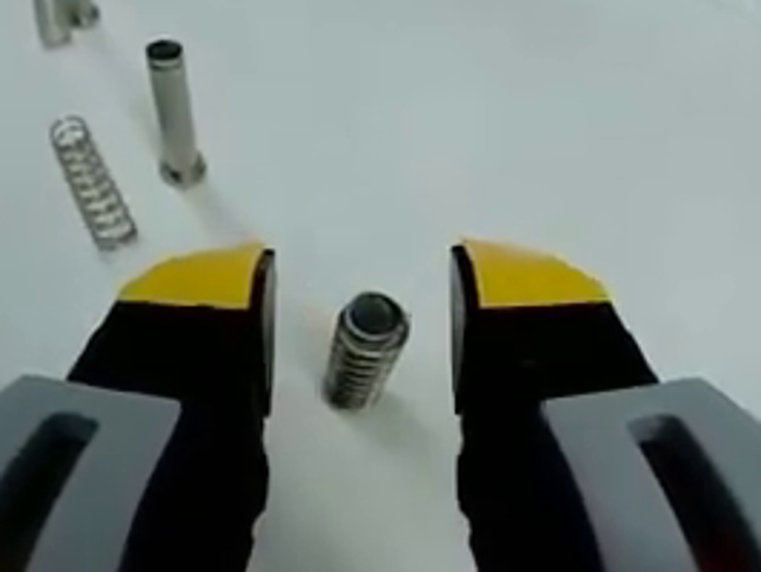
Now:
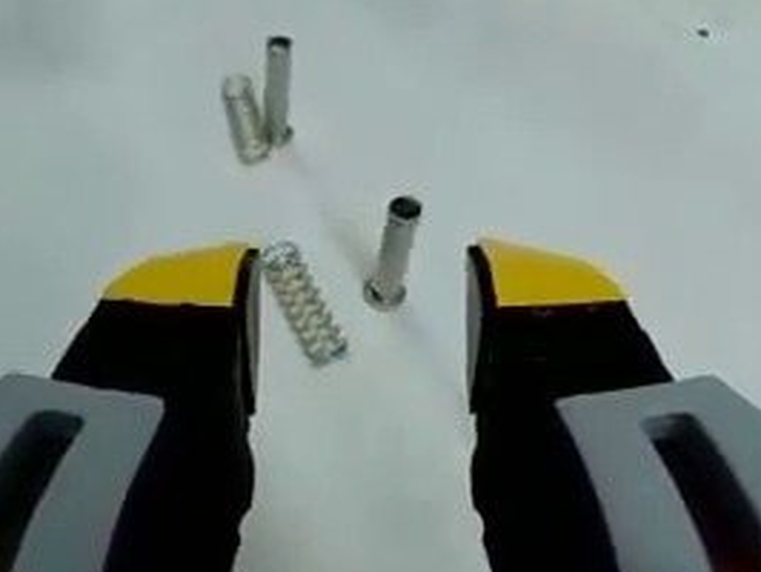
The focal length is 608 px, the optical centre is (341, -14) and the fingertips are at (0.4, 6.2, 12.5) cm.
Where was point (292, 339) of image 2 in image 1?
[82, 224]
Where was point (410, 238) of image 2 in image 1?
[185, 91]
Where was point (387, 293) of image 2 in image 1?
[184, 166]
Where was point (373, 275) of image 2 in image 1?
[165, 148]
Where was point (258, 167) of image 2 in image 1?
[62, 50]
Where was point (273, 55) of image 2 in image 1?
out of view
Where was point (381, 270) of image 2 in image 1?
[168, 138]
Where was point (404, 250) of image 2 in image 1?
[184, 108]
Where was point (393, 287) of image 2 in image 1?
[188, 158]
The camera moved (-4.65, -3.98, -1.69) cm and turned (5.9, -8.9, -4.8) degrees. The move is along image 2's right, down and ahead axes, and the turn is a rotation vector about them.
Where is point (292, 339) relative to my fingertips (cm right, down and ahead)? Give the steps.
In image 1: (82, 224)
Lens distortion: too large to triangulate
Depth by eye ≈ 19.7 cm
Right of the camera ≈ -1.8 cm
Down from the camera ≈ 13.1 cm
Offset = (right, down, depth) - fingertips = (-1.8, 13.1, 19.7) - (0.4, 6.2, 12.5) = (-2.2, 6.9, 7.2) cm
If I closed now, would that point be between the fingertips? no
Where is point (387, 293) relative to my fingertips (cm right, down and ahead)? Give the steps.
In image 1: (184, 166)
Lens distortion: too large to triangulate
Depth by eye ≈ 21.0 cm
Right of the camera ≈ 1.7 cm
Down from the camera ≈ 11.7 cm
Offset = (right, down, depth) - fingertips = (1.7, 11.7, 21.0) - (0.4, 6.2, 12.5) = (1.3, 5.5, 8.5) cm
If I closed now, would that point be between the fingertips? no
